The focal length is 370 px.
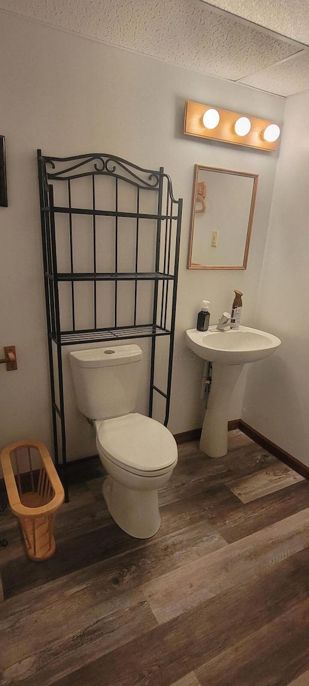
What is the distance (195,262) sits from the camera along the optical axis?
6.93 feet

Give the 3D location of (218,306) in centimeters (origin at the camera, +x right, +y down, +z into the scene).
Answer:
(40, -23, 230)

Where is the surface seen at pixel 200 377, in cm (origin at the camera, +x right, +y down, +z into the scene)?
(30, 23, 238)

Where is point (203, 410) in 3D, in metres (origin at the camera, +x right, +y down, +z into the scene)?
(0.34, 0.46, 2.50)

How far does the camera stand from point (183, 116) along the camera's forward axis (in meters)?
1.85

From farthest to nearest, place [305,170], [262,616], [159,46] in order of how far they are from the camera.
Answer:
1. [305,170]
2. [159,46]
3. [262,616]

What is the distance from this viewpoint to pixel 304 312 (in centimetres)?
209

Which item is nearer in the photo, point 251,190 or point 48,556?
point 48,556

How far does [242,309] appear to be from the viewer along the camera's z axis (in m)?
2.39

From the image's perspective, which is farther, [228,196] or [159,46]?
[228,196]

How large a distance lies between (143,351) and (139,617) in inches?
49.2

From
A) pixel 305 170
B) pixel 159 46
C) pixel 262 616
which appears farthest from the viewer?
pixel 305 170

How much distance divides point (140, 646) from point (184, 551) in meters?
0.44

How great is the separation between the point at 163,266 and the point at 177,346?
494 millimetres

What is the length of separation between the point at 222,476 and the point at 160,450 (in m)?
0.76

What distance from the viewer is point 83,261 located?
182 cm

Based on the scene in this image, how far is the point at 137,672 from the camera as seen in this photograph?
1176 mm

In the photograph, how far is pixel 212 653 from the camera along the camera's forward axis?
124 centimetres

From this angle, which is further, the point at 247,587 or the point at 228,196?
the point at 228,196

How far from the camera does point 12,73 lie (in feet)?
4.85

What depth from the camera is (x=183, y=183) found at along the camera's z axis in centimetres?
196

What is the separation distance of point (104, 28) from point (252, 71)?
73cm

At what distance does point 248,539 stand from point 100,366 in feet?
3.59
